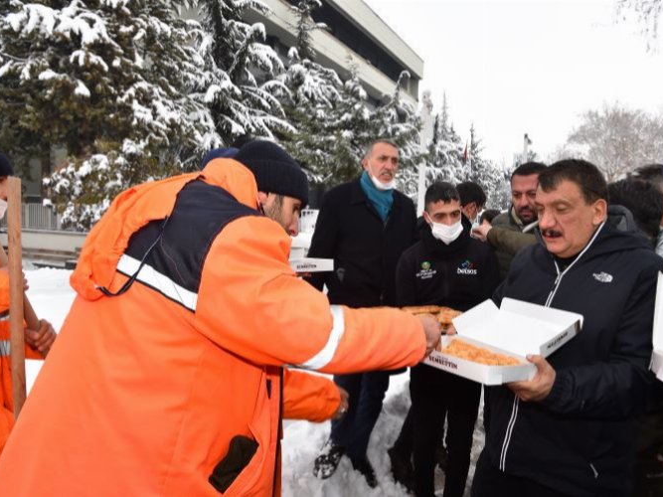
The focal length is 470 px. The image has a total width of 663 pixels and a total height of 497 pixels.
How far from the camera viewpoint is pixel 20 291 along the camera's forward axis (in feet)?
7.57

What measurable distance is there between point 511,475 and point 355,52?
138 feet

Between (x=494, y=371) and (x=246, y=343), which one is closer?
(x=246, y=343)

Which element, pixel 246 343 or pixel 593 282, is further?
pixel 593 282

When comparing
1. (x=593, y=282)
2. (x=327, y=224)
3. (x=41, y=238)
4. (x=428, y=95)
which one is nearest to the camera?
(x=593, y=282)

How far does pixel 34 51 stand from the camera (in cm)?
1447

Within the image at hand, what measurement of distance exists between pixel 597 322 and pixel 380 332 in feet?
3.51

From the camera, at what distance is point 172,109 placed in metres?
15.0

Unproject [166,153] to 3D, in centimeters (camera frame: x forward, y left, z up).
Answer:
(1713, 589, 340)

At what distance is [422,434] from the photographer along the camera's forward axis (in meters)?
3.23

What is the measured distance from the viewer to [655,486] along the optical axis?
2489mm

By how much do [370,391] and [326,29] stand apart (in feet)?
120

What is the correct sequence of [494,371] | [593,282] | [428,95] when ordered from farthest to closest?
[428,95] > [593,282] > [494,371]

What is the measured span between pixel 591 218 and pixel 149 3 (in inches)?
638

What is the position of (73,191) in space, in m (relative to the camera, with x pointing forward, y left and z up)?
(12.95, 6.94, 1.54)

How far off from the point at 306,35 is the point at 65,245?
1761cm

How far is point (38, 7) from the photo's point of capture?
44.6 ft

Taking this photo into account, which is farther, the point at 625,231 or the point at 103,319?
the point at 625,231

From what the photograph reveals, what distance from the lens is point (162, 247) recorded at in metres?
1.46

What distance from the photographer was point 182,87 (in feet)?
58.3

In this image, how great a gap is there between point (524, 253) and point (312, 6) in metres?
29.1

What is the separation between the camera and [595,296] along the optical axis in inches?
79.2

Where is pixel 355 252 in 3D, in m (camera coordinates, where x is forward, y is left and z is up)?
(4.02, -0.20, -0.04)
